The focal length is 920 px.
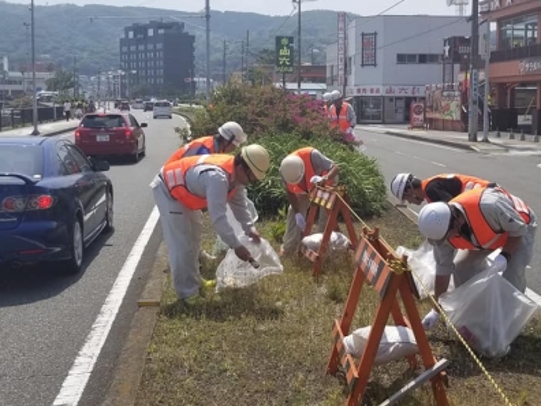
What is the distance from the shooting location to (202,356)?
5.94 m

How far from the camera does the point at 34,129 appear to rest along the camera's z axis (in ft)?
139

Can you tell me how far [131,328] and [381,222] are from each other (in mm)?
5964

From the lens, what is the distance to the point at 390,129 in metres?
56.3

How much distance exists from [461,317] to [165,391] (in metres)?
1.96

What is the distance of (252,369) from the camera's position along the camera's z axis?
18.5 feet

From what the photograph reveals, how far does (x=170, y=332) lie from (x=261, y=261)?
1393mm

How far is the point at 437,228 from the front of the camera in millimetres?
5619

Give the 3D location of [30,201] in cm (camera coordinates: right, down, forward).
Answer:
(-215, -1, 847)

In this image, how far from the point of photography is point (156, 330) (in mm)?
6569

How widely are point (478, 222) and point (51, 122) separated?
58422mm

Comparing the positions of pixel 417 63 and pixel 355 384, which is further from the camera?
pixel 417 63

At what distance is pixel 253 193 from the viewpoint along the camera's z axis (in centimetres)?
1240

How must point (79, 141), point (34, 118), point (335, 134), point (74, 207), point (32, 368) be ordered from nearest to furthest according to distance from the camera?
point (32, 368)
point (74, 207)
point (335, 134)
point (79, 141)
point (34, 118)

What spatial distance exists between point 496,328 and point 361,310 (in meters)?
1.26

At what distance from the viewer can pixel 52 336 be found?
693cm

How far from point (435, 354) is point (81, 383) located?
88.1 inches

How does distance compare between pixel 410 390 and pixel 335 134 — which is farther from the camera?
pixel 335 134

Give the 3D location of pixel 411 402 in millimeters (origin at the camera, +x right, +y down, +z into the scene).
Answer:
(742, 1046, 4813)

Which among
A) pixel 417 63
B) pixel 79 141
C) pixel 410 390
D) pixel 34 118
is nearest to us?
pixel 410 390

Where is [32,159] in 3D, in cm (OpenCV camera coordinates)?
(-234, -43, 923)

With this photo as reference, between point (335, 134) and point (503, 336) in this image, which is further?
point (335, 134)

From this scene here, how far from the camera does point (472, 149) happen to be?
33.4 metres
